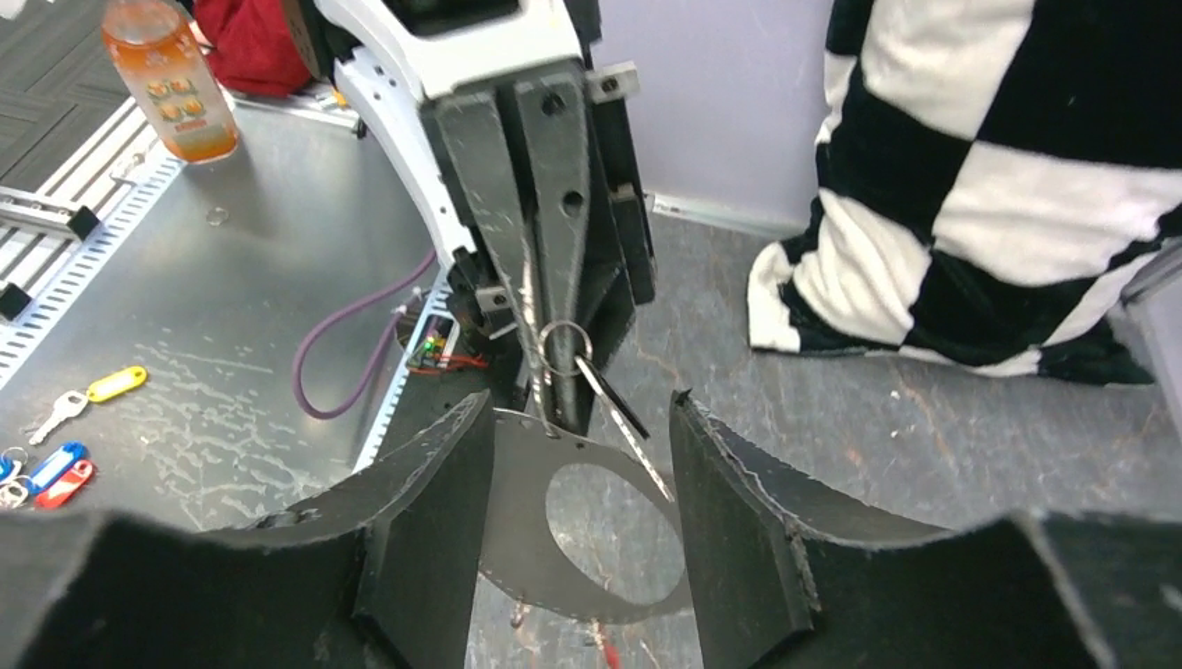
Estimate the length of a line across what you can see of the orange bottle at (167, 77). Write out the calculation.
Physical size ~ 7.9 cm
Edge pixels: (132, 95), (203, 60)
Size in pixels = sqrt((203 - 132)**2 + (95 - 60)**2) = 79 px
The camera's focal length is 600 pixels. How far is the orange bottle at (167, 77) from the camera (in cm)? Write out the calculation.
Depth = focal length * physical size / size in pixels = 600 * 7.9 / 79 = 60.0 cm
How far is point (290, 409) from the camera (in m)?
0.567
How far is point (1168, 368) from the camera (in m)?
0.695
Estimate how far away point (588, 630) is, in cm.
49.7
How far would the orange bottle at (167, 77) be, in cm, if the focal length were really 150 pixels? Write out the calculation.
Depth = focal length * physical size / size in pixels = 150 * 7.9 / 79 = 15.0 cm
